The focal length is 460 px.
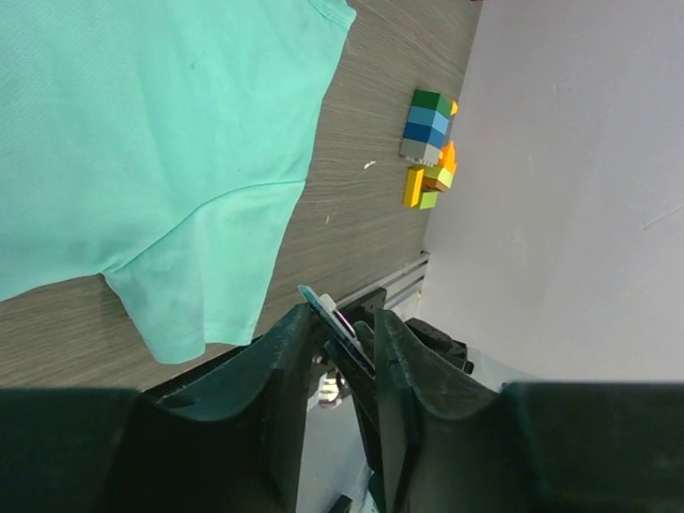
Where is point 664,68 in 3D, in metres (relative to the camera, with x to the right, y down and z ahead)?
(0.439, -0.256, 0.617)

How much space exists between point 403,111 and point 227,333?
1.088 feet

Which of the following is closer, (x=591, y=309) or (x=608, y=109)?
(x=608, y=109)

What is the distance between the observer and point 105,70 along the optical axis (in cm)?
20.4

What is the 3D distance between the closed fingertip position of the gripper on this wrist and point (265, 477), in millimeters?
80

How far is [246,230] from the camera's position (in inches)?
12.92

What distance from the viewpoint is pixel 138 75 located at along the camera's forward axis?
0.219 metres

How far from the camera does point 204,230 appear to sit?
285 mm

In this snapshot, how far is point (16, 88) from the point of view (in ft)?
0.575

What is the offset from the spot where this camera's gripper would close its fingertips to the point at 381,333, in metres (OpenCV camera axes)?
(0.011, 0.001, -0.029)

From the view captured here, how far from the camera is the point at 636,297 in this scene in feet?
2.213

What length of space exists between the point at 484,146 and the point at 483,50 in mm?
145

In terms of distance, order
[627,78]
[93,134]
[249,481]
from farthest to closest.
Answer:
[627,78], [93,134], [249,481]

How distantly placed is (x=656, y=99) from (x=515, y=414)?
0.761 meters

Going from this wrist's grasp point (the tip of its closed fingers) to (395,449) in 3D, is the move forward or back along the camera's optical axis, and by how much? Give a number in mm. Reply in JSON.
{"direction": "back", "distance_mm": 64}

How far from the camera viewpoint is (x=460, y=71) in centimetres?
67.5

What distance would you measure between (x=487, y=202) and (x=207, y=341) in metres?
0.551

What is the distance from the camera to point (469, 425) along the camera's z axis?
44 millimetres

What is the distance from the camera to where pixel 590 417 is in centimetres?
3.3

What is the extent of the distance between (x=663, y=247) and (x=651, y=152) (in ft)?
0.448

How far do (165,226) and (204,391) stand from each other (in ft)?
0.637

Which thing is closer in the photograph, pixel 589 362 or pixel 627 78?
pixel 627 78

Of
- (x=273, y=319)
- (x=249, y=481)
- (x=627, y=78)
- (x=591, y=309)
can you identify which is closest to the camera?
(x=249, y=481)

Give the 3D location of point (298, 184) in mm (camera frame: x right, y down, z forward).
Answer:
(-34, -56, 360)

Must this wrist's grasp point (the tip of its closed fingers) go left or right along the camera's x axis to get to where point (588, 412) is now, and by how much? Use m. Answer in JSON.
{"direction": "right", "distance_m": 0.019}

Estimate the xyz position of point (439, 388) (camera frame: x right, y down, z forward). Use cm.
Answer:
(1.7, 2.3, 7.9)

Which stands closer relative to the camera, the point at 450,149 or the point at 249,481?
the point at 249,481
